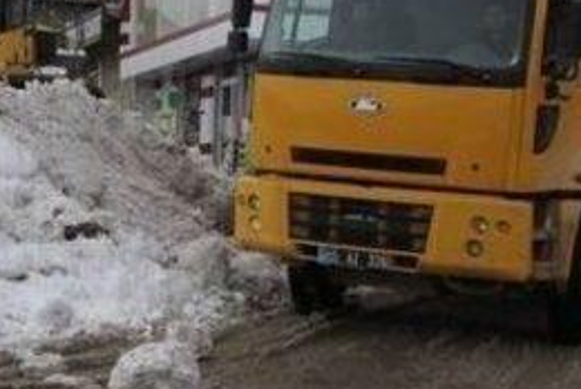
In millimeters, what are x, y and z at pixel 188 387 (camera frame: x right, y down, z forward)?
(-637, 1210, 10242)

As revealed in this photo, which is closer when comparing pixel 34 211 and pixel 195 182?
pixel 34 211

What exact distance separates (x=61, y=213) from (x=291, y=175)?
316cm

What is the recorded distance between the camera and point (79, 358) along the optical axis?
1118 cm

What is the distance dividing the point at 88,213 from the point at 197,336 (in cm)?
315

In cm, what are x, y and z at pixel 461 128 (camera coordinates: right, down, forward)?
(120, -47, 1166)

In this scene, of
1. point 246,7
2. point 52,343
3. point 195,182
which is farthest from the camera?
point 195,182

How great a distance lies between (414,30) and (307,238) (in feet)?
5.63

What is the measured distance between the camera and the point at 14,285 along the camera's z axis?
13.1 metres

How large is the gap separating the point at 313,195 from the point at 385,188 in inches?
21.4

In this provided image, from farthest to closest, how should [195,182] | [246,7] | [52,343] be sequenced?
1. [195,182]
2. [246,7]
3. [52,343]

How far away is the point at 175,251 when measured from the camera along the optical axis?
14.9 meters

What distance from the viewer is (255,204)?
12386 mm

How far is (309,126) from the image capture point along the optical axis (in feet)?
39.7

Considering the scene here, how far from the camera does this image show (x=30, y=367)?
35.4 feet

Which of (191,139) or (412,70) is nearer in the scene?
(412,70)

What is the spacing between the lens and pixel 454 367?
467 inches

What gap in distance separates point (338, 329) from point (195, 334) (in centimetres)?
140

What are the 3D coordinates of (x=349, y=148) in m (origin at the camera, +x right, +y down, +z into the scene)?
(0.43, -0.33, 11.96)

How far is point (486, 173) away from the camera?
11.7 m

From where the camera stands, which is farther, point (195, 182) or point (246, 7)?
point (195, 182)

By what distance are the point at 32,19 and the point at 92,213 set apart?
53.9 ft

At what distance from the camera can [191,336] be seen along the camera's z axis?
12.1 meters
